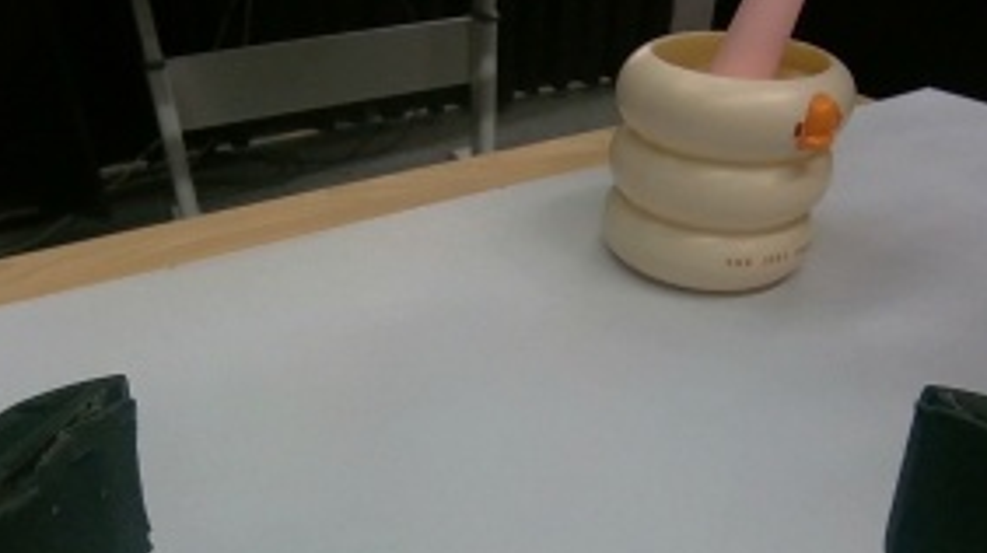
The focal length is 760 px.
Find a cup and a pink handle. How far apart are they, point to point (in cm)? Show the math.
Cup: pixel (719, 148), depth ≈ 31.9 cm
Pink handle: pixel (761, 26), depth ≈ 32.4 cm
Difference in the image plane ≈ 5.8 cm
Depth difference = 32.4 − 31.9 = 0.5 cm
Distance = √(difference in the image plane² + depth difference²) = √(5.8² + 0.5²) = 5.8 cm
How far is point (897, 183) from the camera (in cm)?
46.2
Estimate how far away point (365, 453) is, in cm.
28.1
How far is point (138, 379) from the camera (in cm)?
31.8
